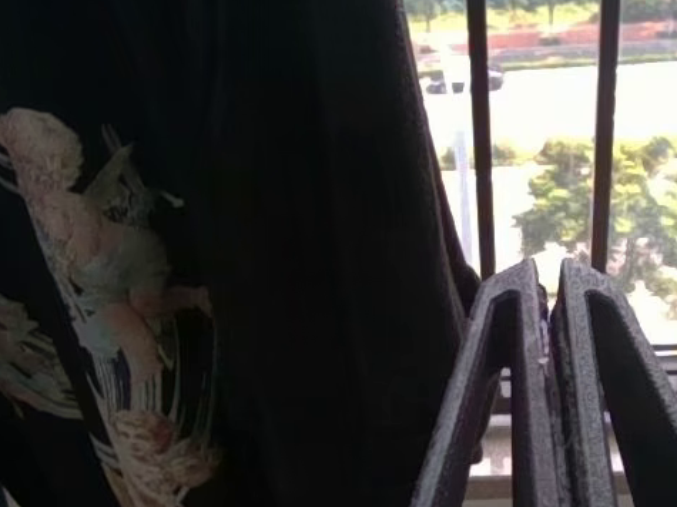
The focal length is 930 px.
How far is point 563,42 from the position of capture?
0.918m

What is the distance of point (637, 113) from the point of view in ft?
3.143

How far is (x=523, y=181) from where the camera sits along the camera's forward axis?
3.373ft

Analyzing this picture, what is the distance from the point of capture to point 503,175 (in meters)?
1.025

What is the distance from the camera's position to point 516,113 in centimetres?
97.5
